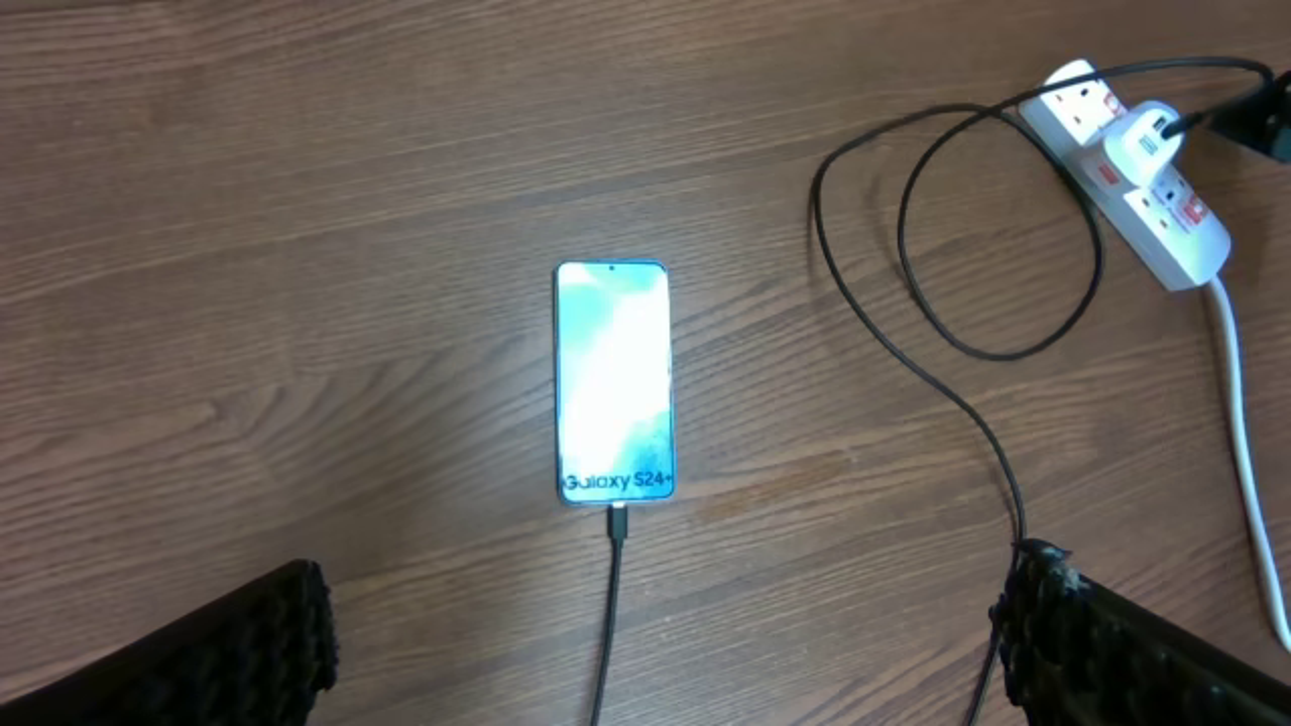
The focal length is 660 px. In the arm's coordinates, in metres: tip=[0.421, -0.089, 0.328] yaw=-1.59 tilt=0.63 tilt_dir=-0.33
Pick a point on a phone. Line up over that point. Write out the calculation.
Phone: pixel (616, 446)
Spot straight below the gripper: (529, 487)
Error right in the picture ≈ 0.054 m
Error up in the picture ≈ 0.027 m
Picture right, in the arm's axes = (cos(yaw), sin(yaw)) = (cos(-1.59), sin(-1.59)) = (-0.019, -1.000)
Picture up, in the arm's axes = (-sin(yaw), cos(yaw)) = (1.000, -0.019)
Move = error right * picture right + error up * picture up = 0.054 * (-0.019, -1.000) + 0.027 * (1.000, -0.019) = (0.026, -0.055) m
Target = tip + move = (0.421, -0.089) + (0.026, -0.055) = (0.447, -0.144) m
Distance to move = sqrt(0.026^2 + (-0.055)^2) = 0.061 m
Lined up already (within 0.02 m)? 0.061 >= 0.02, so no
